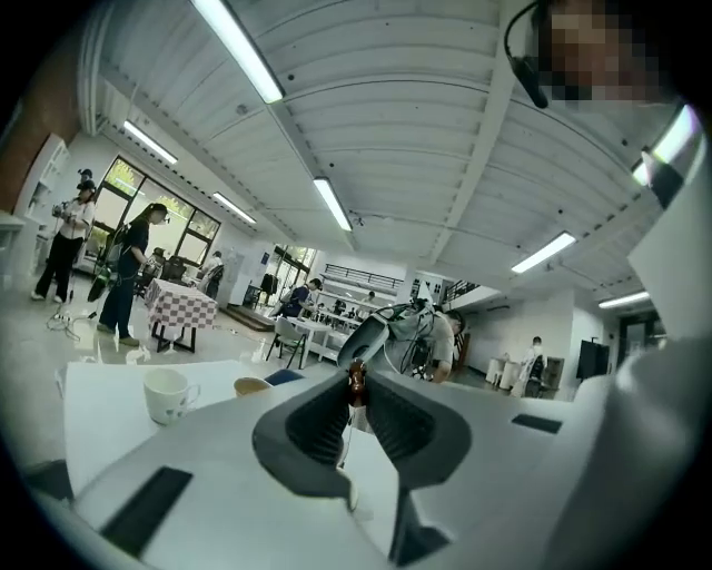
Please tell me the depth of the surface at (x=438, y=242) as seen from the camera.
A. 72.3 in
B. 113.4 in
B. 113.4 in
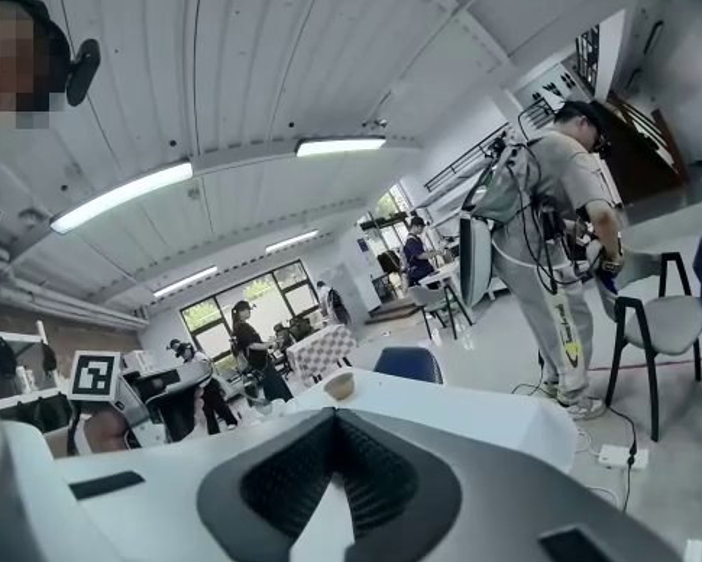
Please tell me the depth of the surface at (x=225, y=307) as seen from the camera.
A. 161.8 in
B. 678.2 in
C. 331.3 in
A. 161.8 in
